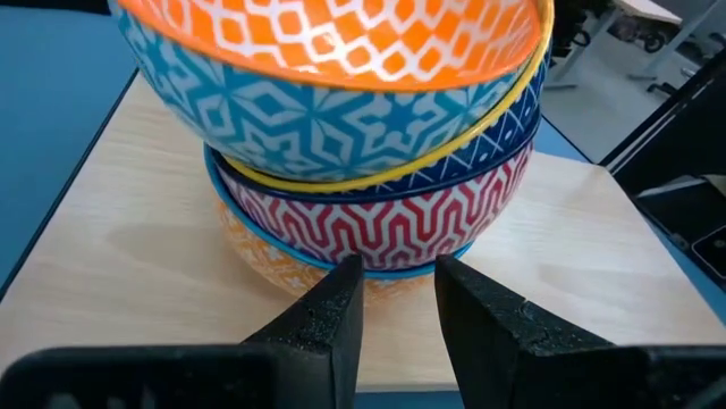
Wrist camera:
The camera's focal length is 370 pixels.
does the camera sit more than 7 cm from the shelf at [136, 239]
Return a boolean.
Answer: true
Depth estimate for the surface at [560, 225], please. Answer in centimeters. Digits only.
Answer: 26.3
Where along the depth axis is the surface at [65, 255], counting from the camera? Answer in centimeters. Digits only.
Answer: 14.9
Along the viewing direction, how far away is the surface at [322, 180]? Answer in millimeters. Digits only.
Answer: 94
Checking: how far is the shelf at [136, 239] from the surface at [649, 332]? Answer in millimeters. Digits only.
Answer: 289
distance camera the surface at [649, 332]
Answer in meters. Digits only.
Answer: 0.222
